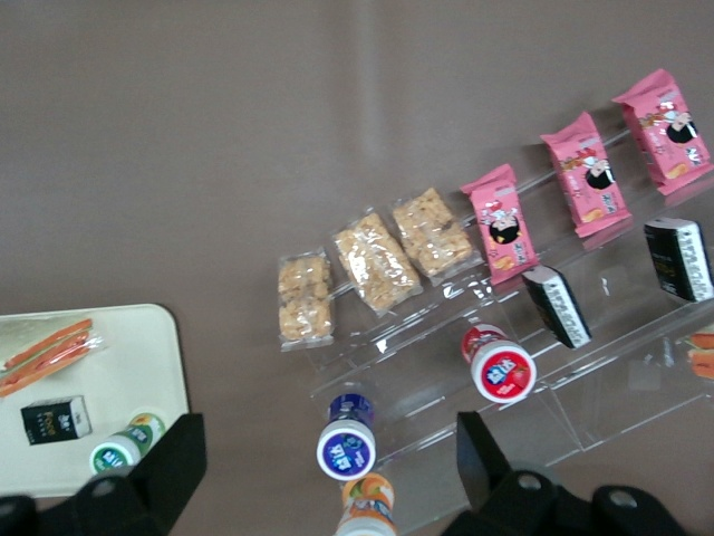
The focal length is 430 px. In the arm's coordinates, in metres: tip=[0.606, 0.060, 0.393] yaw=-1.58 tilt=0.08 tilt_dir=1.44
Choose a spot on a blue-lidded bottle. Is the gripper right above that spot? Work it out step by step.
Blue-lidded bottle: at (346, 440)
Going straight down, the gripper lands at: (378, 277)
Error right in the picture ≈ -0.027 m
Error up in the picture ≈ -0.135 m
Picture right, in the arm's axes = (cos(yaw), sin(yaw)) = (cos(-1.58), sin(-1.58)) = (-0.009, -1.000)
Picture up, in the arm's axes = (-sin(yaw), cos(yaw)) = (1.000, -0.009)
Move = error right * picture right + error up * picture up = -0.027 * (-0.009, -1.000) + (-0.135) * (1.000, -0.009) = (-0.135, 0.028) m
Goal = tip + move = (0.606, 0.060) + (-0.135, 0.028) = (0.471, 0.088) m
Distance to move = sqrt((-0.135)^2 + 0.028^2) = 0.138 m
Lined up (within 0.02 m)? 0.138 >= 0.02, so no
